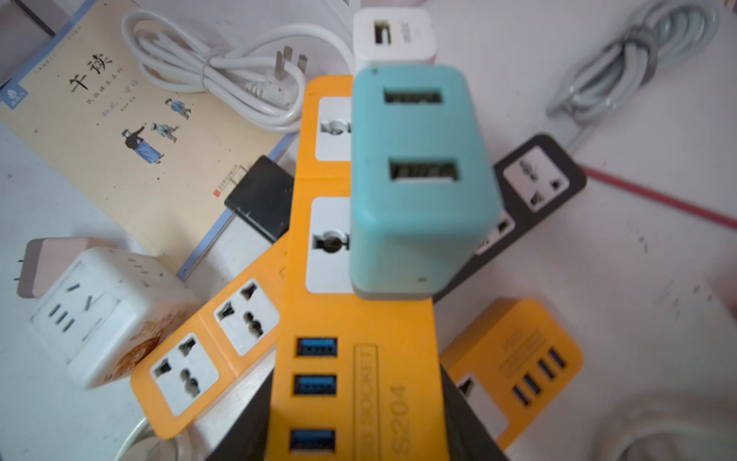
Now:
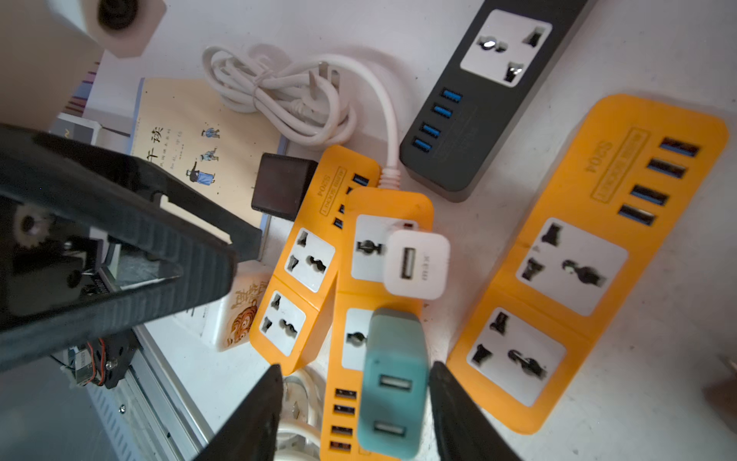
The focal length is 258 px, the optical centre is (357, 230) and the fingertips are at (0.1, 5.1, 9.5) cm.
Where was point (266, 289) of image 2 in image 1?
[181, 324]
